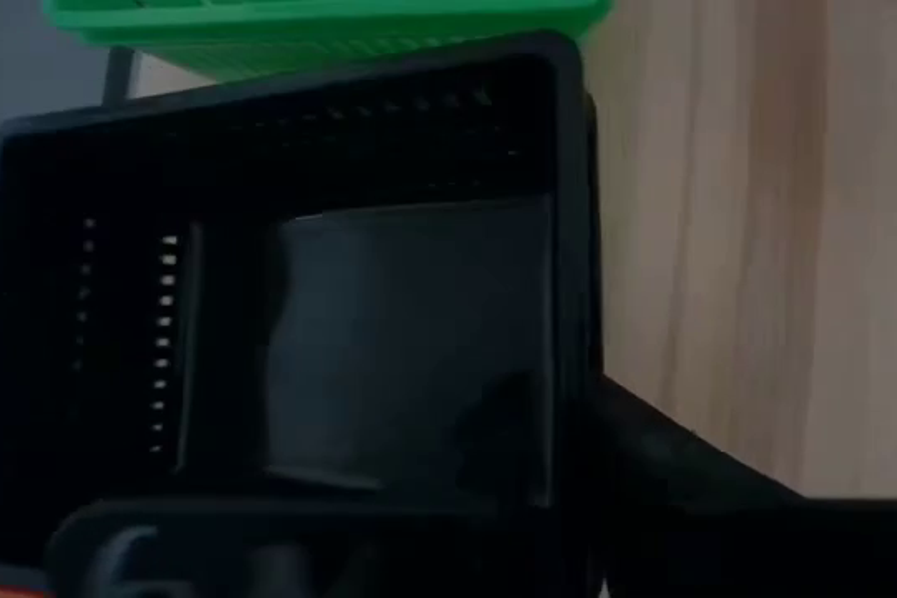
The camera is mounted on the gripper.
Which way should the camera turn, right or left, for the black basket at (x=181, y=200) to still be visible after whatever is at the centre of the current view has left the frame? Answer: left
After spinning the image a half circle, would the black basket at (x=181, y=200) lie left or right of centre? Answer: right
